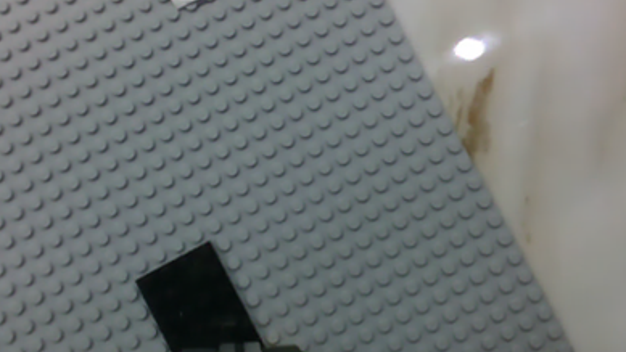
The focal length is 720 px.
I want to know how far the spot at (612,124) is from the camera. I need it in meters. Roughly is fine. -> Approx. 0.29 metres.
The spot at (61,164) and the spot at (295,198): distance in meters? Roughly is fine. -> Approx. 0.09 metres.
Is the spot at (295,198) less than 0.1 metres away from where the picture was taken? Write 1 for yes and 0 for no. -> 0
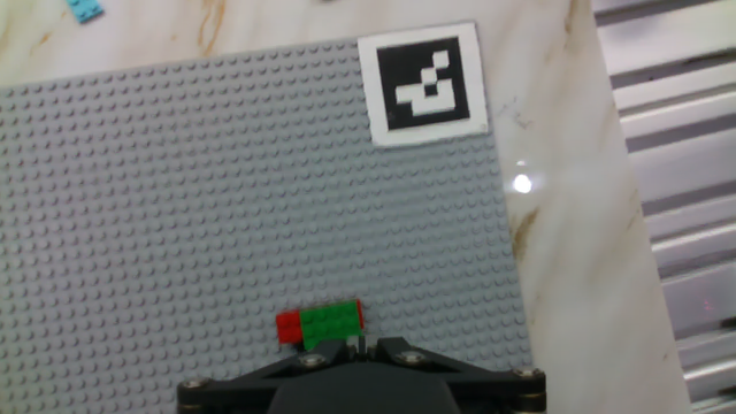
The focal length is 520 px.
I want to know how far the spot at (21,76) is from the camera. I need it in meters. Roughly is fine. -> Approx. 0.30 metres.
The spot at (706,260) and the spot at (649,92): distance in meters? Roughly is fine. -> Approx. 0.11 metres.
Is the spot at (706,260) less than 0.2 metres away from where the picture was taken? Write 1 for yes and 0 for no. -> 0
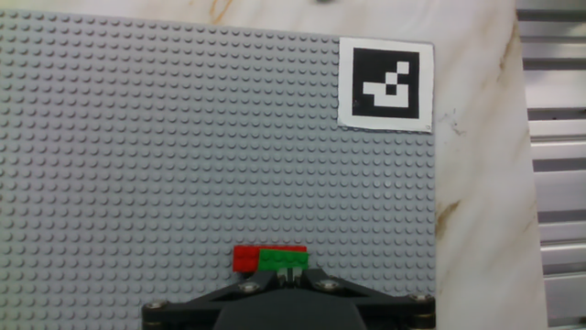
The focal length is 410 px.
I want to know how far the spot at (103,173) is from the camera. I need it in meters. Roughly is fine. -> Approx. 0.27 metres.
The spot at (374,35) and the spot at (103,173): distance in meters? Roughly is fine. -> Approx. 0.21 metres.
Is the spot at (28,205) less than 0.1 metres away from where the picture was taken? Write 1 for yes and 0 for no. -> 0
